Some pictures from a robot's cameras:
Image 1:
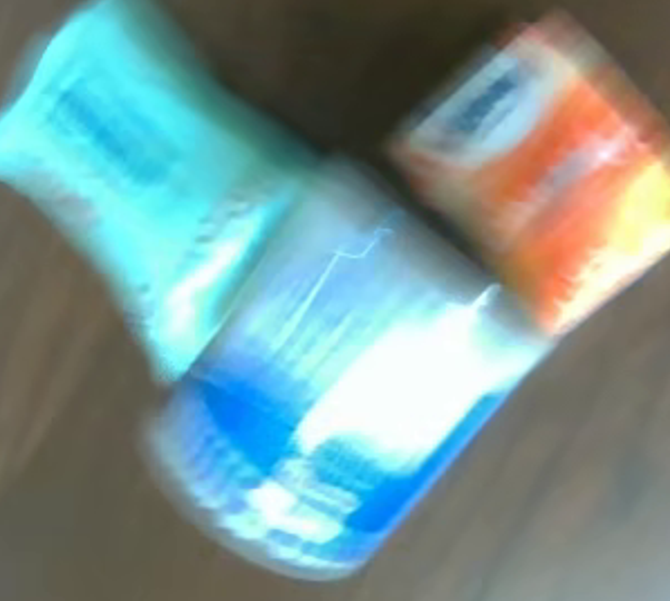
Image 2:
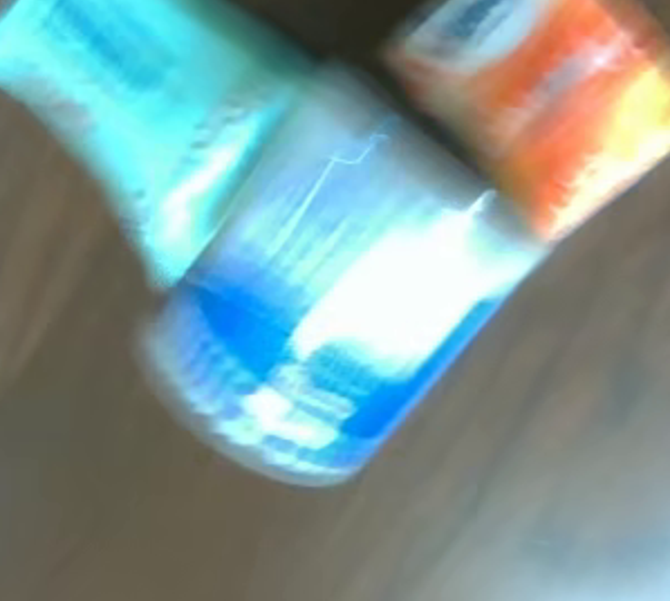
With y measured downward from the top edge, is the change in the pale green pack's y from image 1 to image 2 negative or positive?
Negative.
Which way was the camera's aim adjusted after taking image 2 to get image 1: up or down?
Up.
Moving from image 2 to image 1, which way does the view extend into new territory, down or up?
Up.
